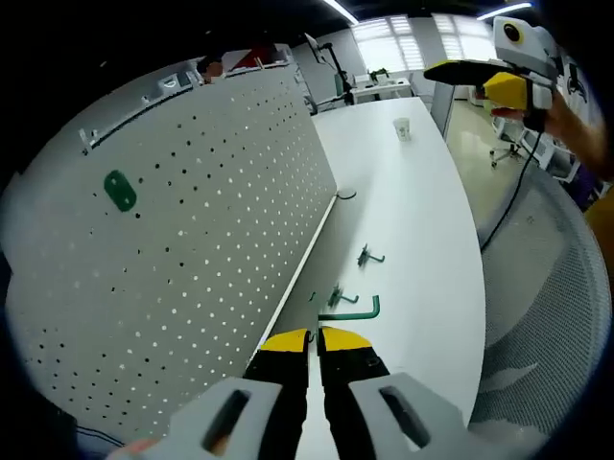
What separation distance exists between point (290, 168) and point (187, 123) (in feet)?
0.711

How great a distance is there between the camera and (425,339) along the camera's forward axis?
8.86 inches

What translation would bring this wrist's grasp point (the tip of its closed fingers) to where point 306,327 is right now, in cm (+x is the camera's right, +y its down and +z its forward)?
(-0.5, 10.4, 18.8)

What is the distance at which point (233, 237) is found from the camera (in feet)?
0.872

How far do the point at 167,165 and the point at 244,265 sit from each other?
0.576ft

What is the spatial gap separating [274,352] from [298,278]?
0.321 m

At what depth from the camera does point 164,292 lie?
17.5 centimetres

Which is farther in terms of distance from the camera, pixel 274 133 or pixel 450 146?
pixel 450 146

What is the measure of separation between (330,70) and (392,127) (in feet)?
14.978

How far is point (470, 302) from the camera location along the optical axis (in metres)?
0.227

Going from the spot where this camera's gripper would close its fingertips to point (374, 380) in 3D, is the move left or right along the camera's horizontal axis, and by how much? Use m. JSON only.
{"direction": "right", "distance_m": 0.023}

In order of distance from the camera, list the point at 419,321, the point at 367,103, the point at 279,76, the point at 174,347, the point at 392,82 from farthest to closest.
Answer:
1. the point at 392,82
2. the point at 367,103
3. the point at 279,76
4. the point at 419,321
5. the point at 174,347

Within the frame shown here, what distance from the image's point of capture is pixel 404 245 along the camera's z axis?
1.171 ft

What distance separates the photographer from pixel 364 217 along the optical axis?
1.498ft

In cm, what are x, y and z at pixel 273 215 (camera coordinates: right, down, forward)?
(-6.3, -3.2, 33.8)

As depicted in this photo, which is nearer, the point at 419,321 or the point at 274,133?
the point at 419,321

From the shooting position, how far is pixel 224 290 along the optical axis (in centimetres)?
25.2

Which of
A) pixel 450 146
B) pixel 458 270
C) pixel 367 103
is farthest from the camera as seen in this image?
pixel 450 146

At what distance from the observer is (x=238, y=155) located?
0.861ft

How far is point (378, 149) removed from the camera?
2.267ft

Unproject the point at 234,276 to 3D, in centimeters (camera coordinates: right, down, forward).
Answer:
(-10.8, 6.0, 26.8)

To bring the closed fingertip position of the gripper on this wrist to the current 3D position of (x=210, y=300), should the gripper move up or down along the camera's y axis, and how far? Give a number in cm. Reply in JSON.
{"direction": "down", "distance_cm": 3.6}

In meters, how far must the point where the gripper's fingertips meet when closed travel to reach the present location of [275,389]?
0.074

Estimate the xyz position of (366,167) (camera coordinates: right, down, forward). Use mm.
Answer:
(179, -220, 622)

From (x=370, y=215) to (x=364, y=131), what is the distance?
2.189ft

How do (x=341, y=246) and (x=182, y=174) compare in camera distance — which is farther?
(x=341, y=246)

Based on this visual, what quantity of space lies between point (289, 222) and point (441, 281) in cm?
29.1
